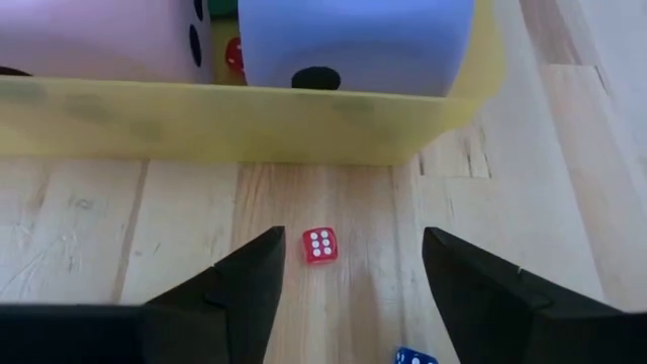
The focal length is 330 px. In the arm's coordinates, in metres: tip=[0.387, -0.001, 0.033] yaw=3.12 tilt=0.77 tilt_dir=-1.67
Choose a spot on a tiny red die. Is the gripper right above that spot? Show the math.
Tiny red die: pixel (320, 246)
Spot straight below the gripper: (340, 262)
Error right in the image ≈ -0.010 m
Error up in the image ≈ 0.005 m
Image right, in the arm's axes = (cos(yaw), sin(yaw)) = (cos(3.12), sin(3.12)) = (-1.000, 0.022)
Image up, in the arm's axes = (-sin(yaw), cos(yaw)) = (-0.022, -1.000)
Move = error right · image right + error up · image up = -0.010 · (-1.000, 0.022) + 0.005 · (-0.022, -1.000) = (0.010, -0.005) m
New position = tip + move = (0.387, -0.001) + (0.010, -0.005) = (0.397, -0.006) m
Distance to move = √(0.010² + (-0.005)²) = 0.011 m
Lined up (within 0.02 m)? 0.011 < 0.02, so yes
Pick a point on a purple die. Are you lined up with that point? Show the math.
Purple die: pixel (354, 41)
Spot straight below the gripper: (340, 262)
Error right in the image ≈ -0.004 m
Error up in the image ≈ 0.053 m
Image right, in the arm's axes = (cos(yaw), sin(yaw)) = (cos(3.12), sin(3.12)) = (-1.000, 0.022)
Image up, in the arm's axes = (-sin(yaw), cos(yaw)) = (-0.022, -1.000)
Move = error right · image right + error up · image up = -0.004 · (-1.000, 0.022) + 0.053 · (-0.022, -1.000) = (0.003, -0.053) m
New position = tip + move = (0.387, -0.001) + (0.003, -0.053) = (0.390, -0.054) m
Distance to move = √(0.003² + (-0.053)²) = 0.053 m
Lined up (within 0.02 m)? 0.053 ≥ 0.02, so no
